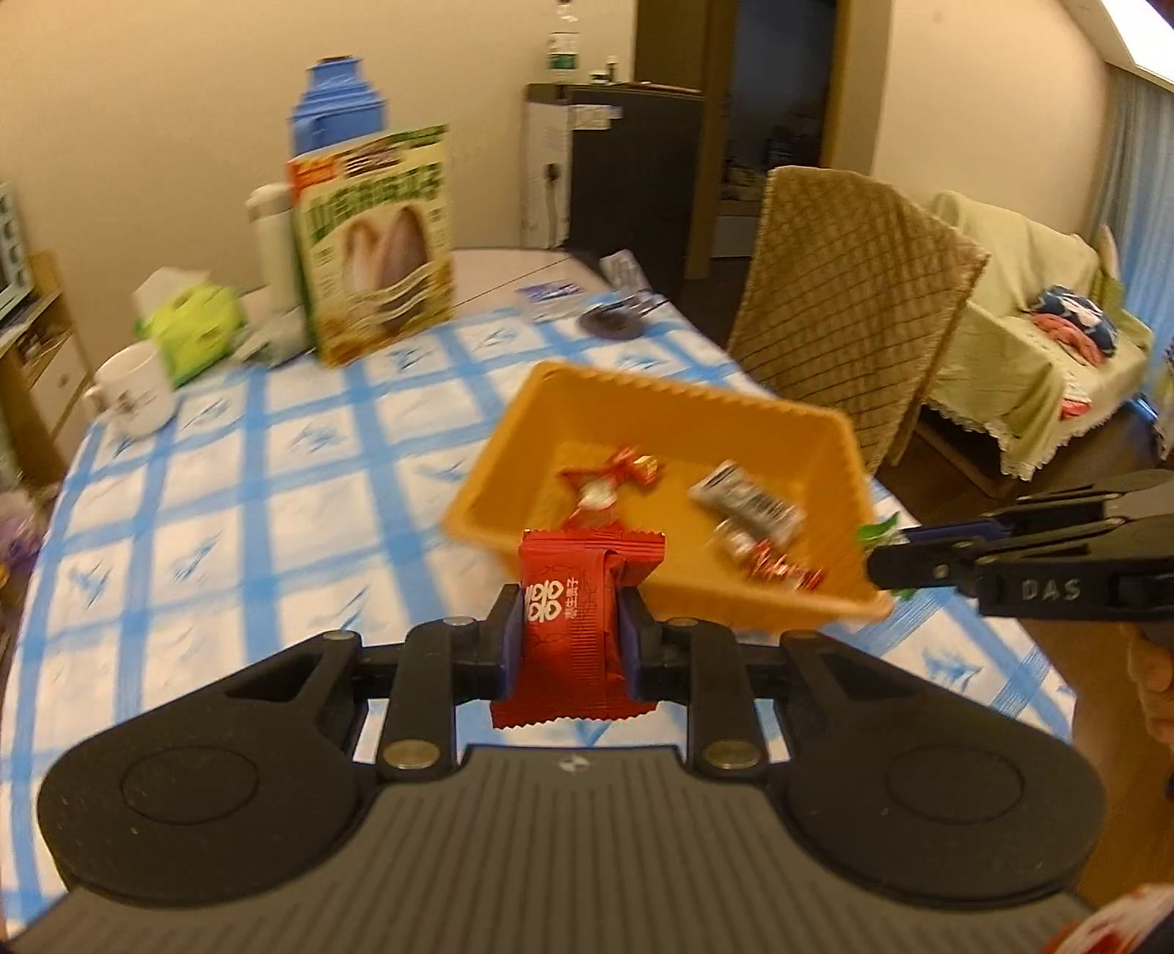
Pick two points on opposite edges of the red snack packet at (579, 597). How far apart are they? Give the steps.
Physical size: about 4.9 cm
Edge pixels: (572, 719), (584, 527)
Size in the image = sqrt((584 - 572)^2 + (719 - 527)^2) = 192 px
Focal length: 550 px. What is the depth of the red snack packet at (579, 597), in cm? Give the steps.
Distance = focal length * physical size / size in the image = 550 * 4.9 / 192 = 14.0 cm
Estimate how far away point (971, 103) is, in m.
1.350
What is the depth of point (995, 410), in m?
1.450
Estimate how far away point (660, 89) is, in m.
0.900
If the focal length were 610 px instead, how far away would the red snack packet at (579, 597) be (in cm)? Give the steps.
Distance = focal length * physical size / size in the image = 610 * 4.9 / 192 = 15.6 cm
